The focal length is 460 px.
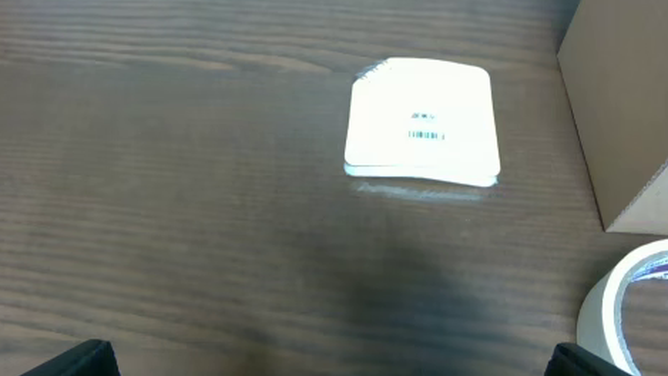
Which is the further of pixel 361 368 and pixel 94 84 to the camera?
pixel 94 84

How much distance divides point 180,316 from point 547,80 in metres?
0.250

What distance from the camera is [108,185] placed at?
0.246m

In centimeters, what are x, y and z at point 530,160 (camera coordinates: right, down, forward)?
(10.6, -1.5, 25.1)

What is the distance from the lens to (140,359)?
0.191 m

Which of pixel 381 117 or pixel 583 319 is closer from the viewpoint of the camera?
pixel 583 319

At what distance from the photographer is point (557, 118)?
0.269 m

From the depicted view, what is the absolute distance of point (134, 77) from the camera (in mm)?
297

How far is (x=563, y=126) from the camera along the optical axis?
0.870 ft

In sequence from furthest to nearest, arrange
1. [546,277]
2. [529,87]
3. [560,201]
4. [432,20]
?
[432,20] > [529,87] > [560,201] > [546,277]

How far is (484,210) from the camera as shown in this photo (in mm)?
233

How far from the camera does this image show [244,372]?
0.188 m

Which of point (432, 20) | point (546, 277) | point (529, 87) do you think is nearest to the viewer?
point (546, 277)

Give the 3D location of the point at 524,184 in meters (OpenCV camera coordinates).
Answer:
(0.099, -0.002, 0.242)

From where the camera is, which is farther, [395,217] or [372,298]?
[395,217]

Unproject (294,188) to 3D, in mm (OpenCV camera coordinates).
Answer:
(-21, 1, 243)

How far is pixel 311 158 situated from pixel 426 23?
14.2cm

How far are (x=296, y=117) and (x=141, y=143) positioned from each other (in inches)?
3.55

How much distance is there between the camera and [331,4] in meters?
0.339

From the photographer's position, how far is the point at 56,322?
0.201 meters

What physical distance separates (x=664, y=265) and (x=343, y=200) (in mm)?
144

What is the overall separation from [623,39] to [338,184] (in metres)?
0.151

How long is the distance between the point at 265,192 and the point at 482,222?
0.361 feet
